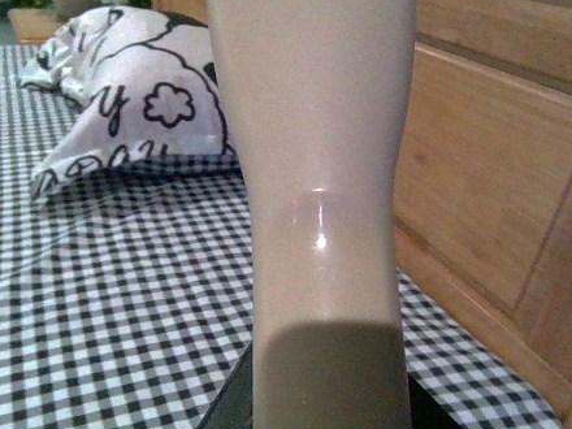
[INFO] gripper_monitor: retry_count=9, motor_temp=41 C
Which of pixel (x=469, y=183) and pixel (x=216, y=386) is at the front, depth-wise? pixel (x=216, y=386)
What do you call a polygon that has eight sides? A polygon with eight sides is called an octagon.
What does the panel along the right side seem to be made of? Wood
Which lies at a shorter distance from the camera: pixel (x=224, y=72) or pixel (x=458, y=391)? pixel (x=224, y=72)
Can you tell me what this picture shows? A smooth beige object stands upright close to the camera, in front of a black-and-white checked cloth, a printed white pillow and a wooden panel.
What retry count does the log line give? 9
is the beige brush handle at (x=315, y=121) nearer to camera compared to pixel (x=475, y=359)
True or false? true
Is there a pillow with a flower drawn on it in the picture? Yes, there is.
